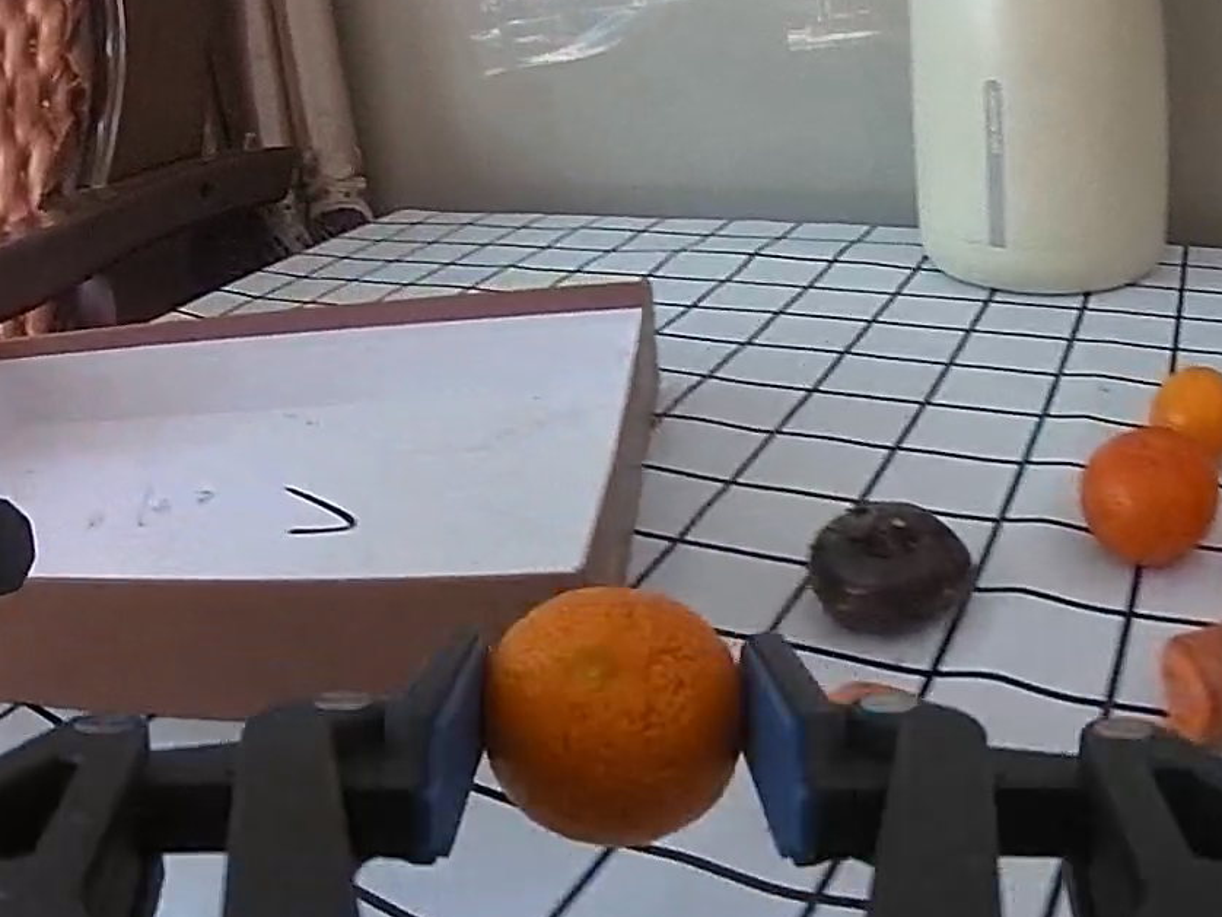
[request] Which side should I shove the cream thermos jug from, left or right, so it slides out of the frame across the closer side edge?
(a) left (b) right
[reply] a
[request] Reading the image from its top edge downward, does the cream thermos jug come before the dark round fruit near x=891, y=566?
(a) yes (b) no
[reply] a
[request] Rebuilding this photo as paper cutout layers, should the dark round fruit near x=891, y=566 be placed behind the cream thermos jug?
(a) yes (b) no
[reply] b
